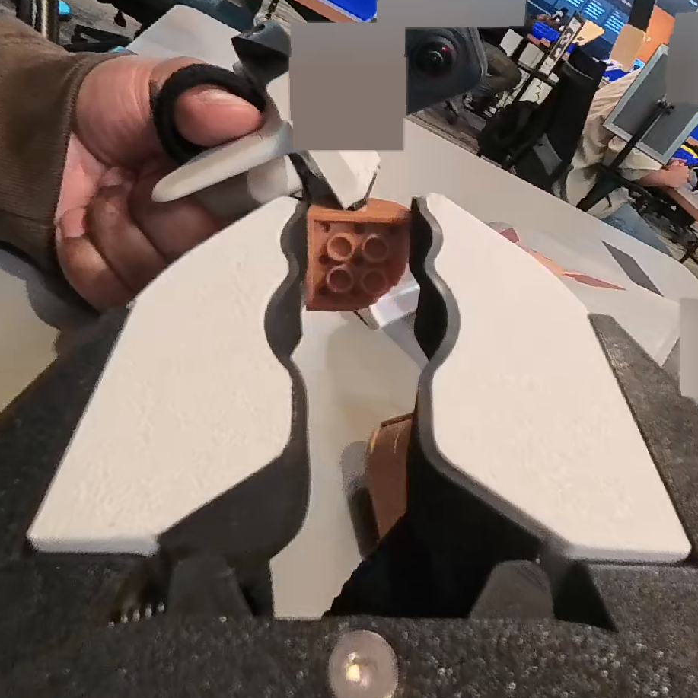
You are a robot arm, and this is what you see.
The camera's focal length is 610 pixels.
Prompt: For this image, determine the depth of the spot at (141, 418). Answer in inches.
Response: 3.1

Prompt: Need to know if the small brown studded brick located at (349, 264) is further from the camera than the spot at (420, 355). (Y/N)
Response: N

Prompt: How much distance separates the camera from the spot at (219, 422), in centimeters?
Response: 7.9

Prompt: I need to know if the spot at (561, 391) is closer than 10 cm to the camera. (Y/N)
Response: Y

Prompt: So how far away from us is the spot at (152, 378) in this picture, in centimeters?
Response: 8.4

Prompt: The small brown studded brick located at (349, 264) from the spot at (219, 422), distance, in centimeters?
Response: 7.1

